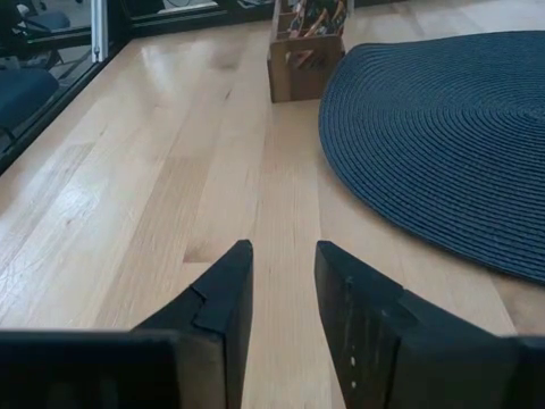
**Question:** What is the distance between the camera and the spot at pixel <23, 253> (mm)? Just the number.
**Answer:** 274

**Question:** Which is the closer of the two, the spot at pixel <407, 107> or the spot at pixel <304, 281>?
**Answer:** spot at pixel <304, 281>

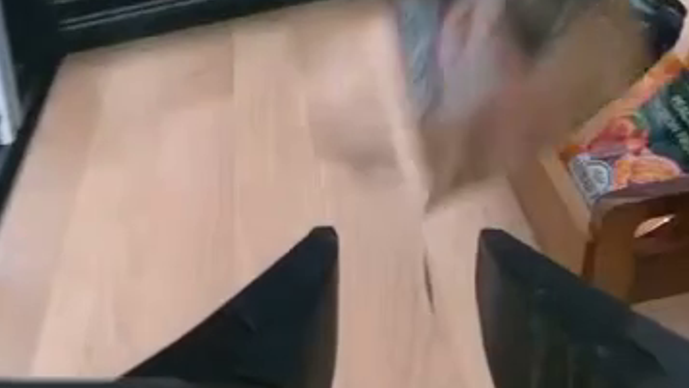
**Question:** What is the distance between the camera and the spot at pixel <321, 269> (mm)? Just the number.
**Answer:** 91

**Question:** Which is the closer of the two, the spot at pixel <466, 315> or the spot at pixel <136, 161>?
**Answer:** spot at pixel <466, 315>

